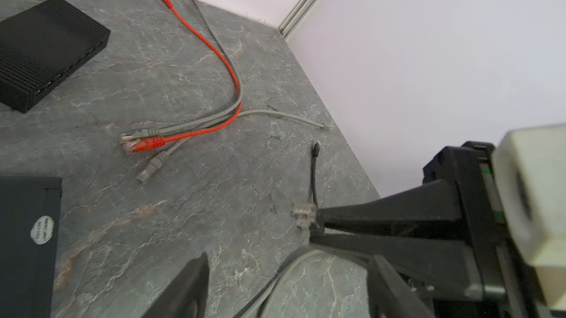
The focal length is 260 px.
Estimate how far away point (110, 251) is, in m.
0.24
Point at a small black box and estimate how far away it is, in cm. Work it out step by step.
Pixel: (13, 61)
Endpoints: (9, 17), (44, 95)
Apparent span = √((44 - 9)² + (95 - 17)²) = 85 px
Real span ≈ 8.5 cm
Depth = focal length × real span / apparent span = 260 × 8.5 / 85 = 26.0 cm
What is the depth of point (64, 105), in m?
0.28
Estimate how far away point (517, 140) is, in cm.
8.6
